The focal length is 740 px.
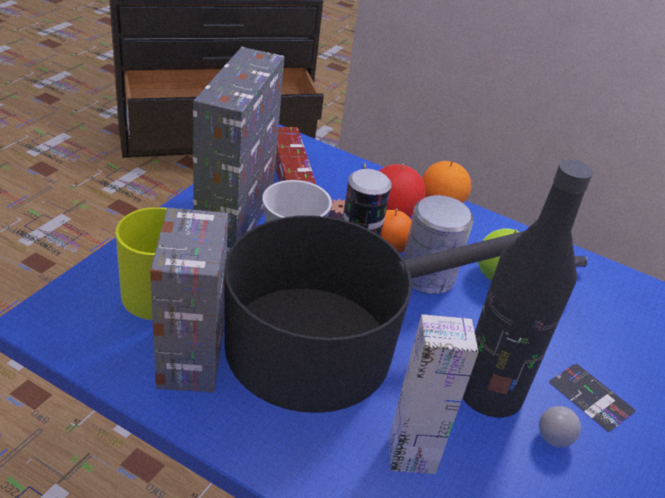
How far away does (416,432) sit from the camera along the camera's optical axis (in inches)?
27.77

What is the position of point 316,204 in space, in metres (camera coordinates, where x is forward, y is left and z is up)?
(0.985, 0.021, 0.059)

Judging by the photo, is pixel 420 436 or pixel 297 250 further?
pixel 297 250

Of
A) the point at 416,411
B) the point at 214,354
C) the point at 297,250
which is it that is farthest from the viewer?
the point at 297,250

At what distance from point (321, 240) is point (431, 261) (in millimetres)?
141

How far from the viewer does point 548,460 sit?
0.779 metres

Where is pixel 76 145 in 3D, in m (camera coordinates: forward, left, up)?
(2.241, 0.769, 0.311)

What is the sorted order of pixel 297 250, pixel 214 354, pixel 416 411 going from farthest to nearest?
pixel 297 250
pixel 214 354
pixel 416 411

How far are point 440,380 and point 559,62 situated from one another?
29.93 inches

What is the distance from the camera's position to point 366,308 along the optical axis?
91.4cm

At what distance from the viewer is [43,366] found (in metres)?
0.802

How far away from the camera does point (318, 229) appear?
0.879 metres

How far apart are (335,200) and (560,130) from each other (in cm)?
46.8

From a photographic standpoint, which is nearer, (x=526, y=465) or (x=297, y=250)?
(x=526, y=465)

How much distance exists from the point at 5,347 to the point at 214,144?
324 millimetres

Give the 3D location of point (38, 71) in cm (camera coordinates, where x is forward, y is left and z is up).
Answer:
(256.4, 101.2, 61.1)

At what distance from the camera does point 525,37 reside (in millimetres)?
1233

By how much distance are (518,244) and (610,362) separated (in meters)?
0.288

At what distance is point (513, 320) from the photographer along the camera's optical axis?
2.390 feet

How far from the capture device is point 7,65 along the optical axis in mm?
2575

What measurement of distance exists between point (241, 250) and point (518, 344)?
31.4 cm

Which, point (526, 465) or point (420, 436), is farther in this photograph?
point (526, 465)

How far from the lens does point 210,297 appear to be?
70.7cm
